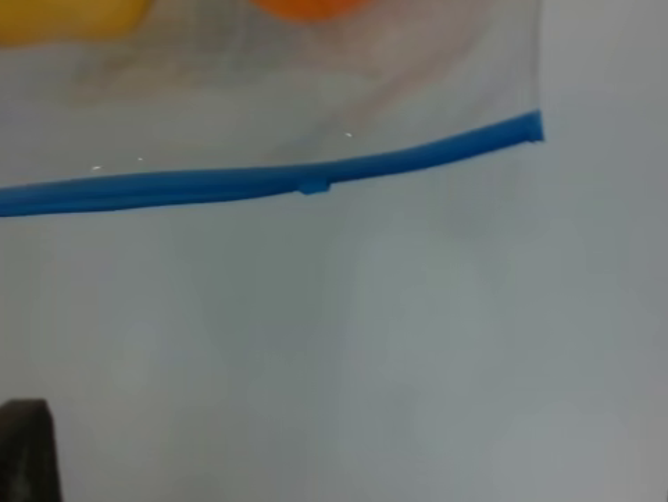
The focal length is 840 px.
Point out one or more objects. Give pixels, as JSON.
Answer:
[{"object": "strip", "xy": [228, 181]}]

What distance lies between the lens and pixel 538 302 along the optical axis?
14.11 inches

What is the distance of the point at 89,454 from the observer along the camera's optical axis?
44.1 centimetres

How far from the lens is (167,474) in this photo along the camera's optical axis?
0.426m

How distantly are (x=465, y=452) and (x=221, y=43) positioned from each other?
0.221 metres

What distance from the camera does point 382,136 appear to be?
1.253 ft

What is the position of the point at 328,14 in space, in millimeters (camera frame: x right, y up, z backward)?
(-2, 101, -362)

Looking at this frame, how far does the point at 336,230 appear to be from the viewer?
0.390 metres

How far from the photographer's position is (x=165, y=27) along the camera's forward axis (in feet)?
1.361

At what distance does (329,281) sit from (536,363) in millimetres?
100

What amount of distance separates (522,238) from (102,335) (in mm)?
218

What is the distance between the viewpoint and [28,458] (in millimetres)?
111

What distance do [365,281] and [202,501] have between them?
0.453 feet

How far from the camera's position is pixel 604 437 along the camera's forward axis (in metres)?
0.349

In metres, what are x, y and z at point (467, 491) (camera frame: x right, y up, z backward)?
(0.058, -0.104, -0.370)
